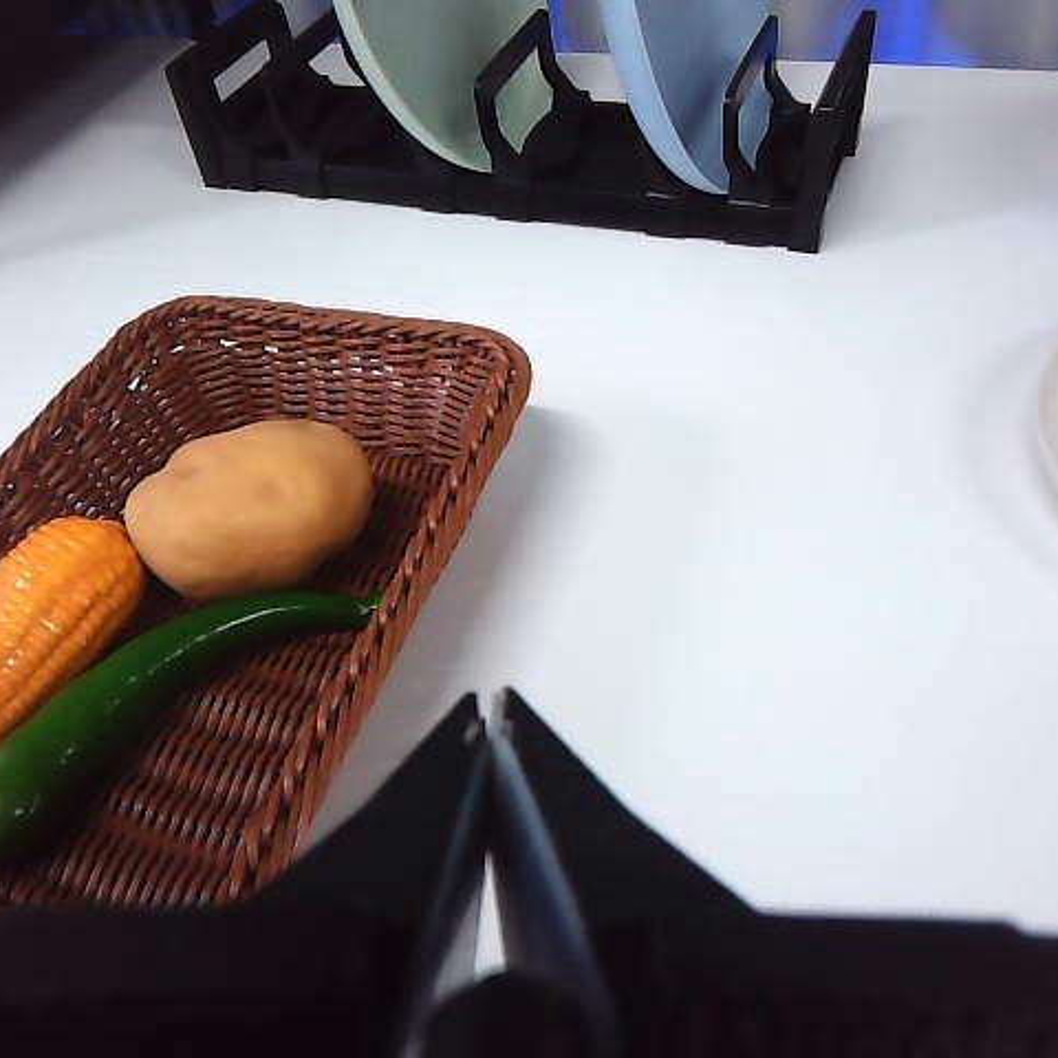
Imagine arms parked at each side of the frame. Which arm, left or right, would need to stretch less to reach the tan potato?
left
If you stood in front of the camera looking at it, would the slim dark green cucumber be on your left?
no
